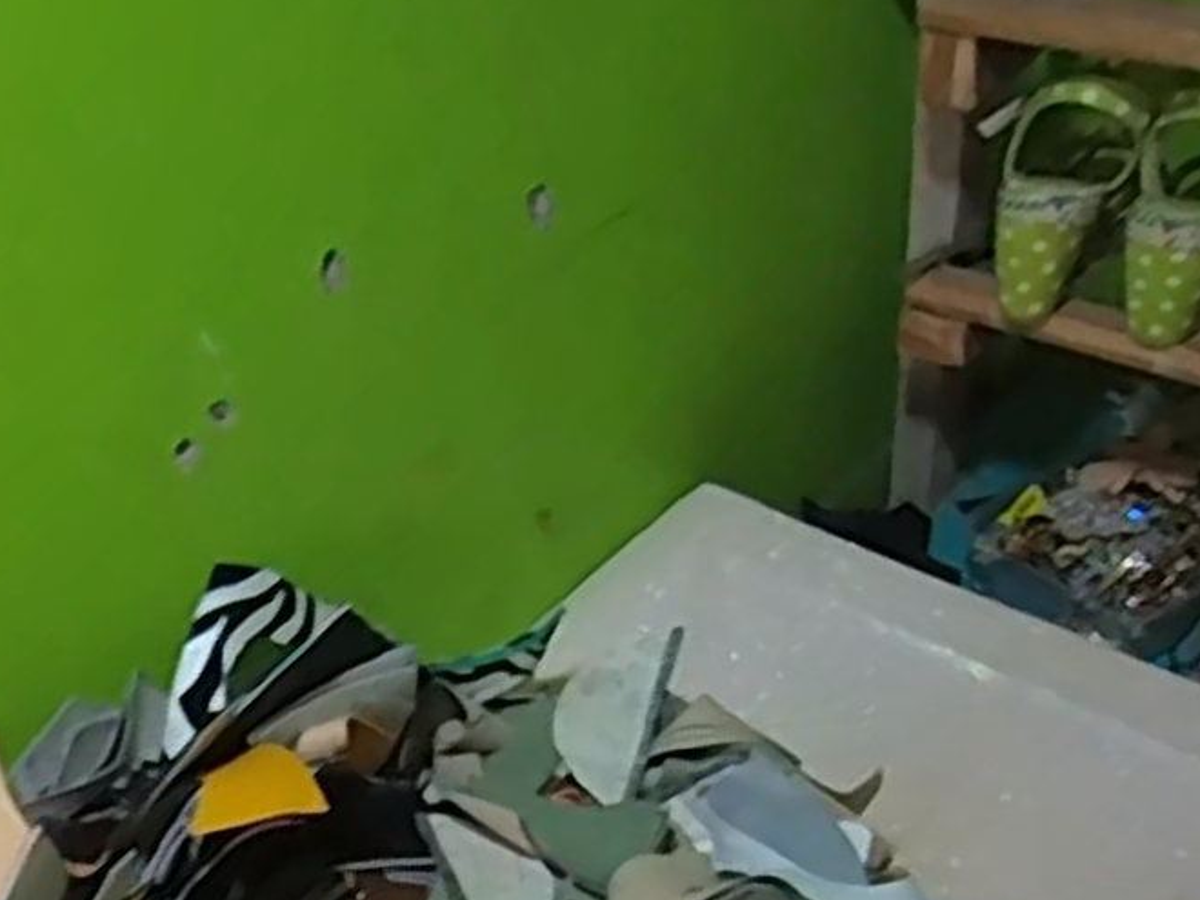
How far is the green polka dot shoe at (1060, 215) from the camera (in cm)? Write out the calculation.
Edge pixels: (1098, 73), (1014, 326)
Actual span across the line of sight ≈ 16.8 cm
Apparent span = √((1098 - 1014)² + (326 - 73)²) = 267 px
Focal length ≈ 1430 px
Distance = focal length × actual span / apparent span = 1430 × 16.8 / 267 = 90.0 cm
